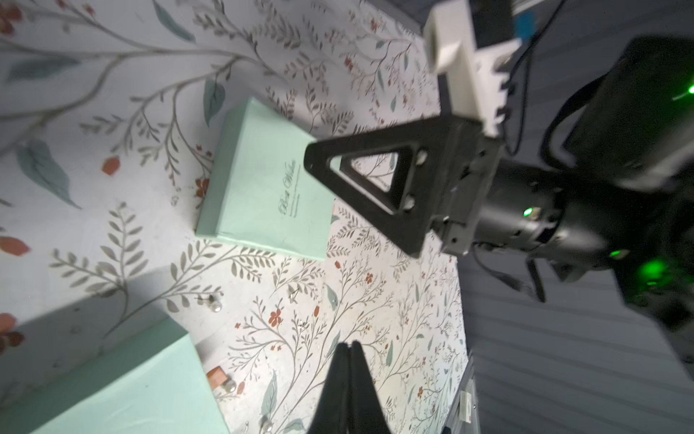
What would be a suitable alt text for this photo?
A wrist-camera view of a black robot gripper near pale green boxes on a patterned surface.

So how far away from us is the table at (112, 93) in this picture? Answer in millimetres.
about 136 millimeters

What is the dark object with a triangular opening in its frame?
It is a black robot gripper or arm tool.

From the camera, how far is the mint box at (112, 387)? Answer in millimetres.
about 106 millimeters

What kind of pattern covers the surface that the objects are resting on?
The surface has a pattern of leafy branches and small reddish flowers on a pale background.

